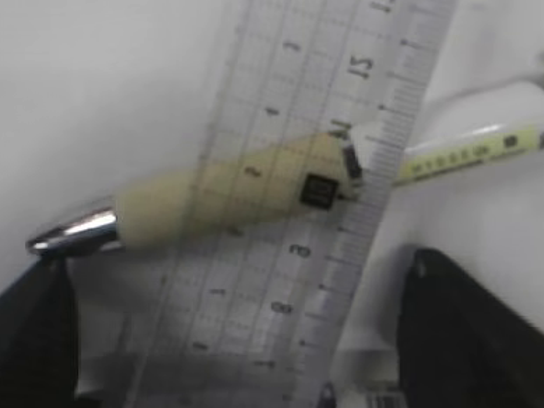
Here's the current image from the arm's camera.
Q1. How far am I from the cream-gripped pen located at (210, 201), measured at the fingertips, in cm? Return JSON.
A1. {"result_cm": 2.1}

